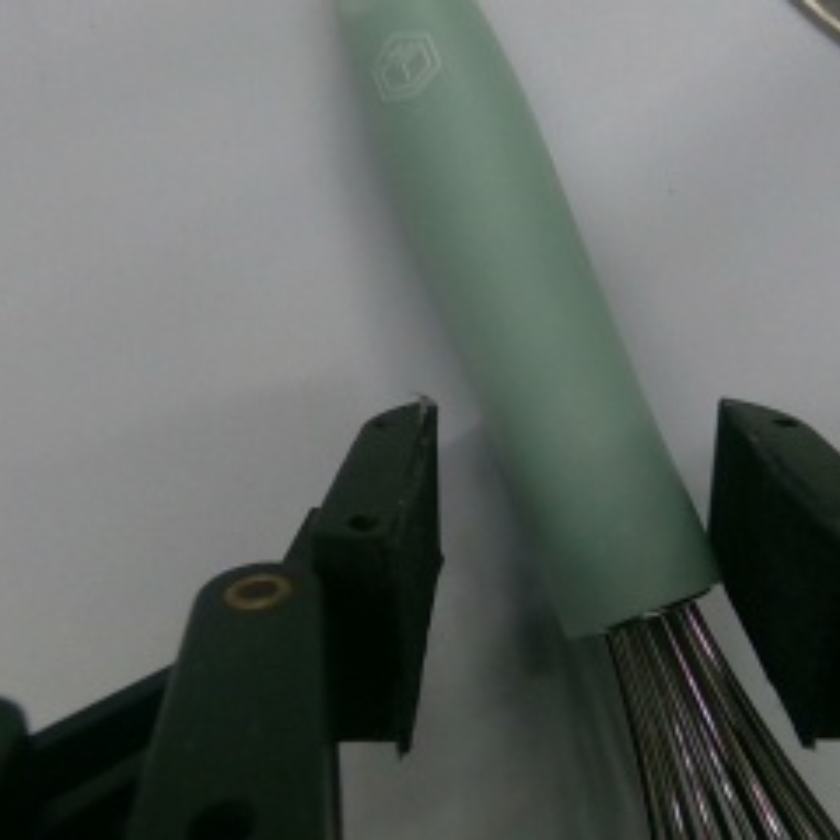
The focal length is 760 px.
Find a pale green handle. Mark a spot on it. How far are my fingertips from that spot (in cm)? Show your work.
Where the fingertips would meet: at (562, 470), depth ≈ 11.4 cm
Pale green handle: at (607, 512), depth ≈ 10.0 cm
Forward = object depth - fingertip depth = 10.0 - 11.4 = -1.4 cm
Right of the fingertips ≈ 0.5 cm
Down from the fingertips ≈ 0.5 cm
Straight-line distance = √(forward² + right² + down²) = √((-1.4)² + 0.5² + 0.5²) = 1.6 cm
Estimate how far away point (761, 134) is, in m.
0.141
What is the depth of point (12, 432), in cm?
12.2
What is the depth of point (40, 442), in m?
0.122
